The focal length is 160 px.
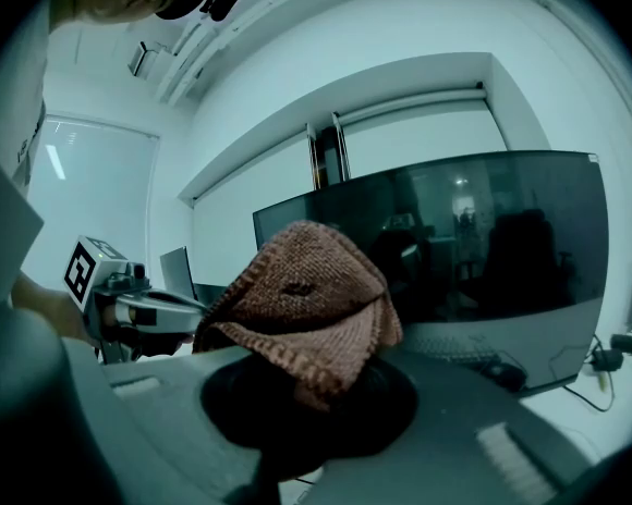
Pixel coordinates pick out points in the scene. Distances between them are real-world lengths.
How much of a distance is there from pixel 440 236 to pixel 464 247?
32mm

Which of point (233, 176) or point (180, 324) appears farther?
point (233, 176)

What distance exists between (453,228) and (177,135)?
6.870ft

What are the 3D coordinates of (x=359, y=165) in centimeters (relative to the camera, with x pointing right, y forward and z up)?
(18.5, 64.2, 37.0)

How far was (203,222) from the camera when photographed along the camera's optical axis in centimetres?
118.4

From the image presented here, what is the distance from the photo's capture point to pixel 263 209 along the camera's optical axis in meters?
0.31

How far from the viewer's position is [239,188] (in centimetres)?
94.3

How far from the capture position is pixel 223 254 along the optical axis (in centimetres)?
103.7

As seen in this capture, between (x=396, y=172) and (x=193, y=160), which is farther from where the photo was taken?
(x=193, y=160)

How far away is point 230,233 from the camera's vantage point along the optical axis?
993mm

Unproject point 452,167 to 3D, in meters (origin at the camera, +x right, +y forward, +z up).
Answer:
(0.163, 0.149, 0.101)

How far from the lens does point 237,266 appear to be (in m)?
0.97

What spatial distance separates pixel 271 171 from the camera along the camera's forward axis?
0.81 meters

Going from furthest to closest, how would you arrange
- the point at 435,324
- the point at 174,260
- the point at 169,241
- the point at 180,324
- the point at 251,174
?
the point at 169,241 → the point at 251,174 → the point at 174,260 → the point at 435,324 → the point at 180,324

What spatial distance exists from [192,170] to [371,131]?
1281mm

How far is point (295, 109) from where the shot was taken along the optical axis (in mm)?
590

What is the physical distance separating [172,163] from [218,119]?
0.68 m
